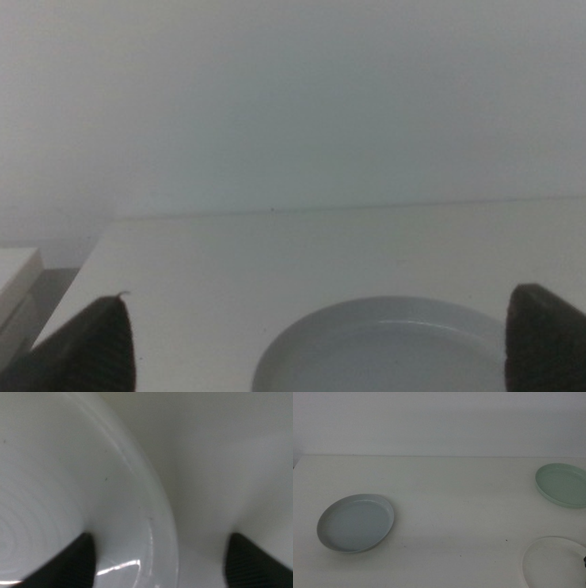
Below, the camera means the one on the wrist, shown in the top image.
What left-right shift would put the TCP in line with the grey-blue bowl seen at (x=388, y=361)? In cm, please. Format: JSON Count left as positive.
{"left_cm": -5.7}
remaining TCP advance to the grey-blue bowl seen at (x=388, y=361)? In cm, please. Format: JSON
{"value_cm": 24.8}
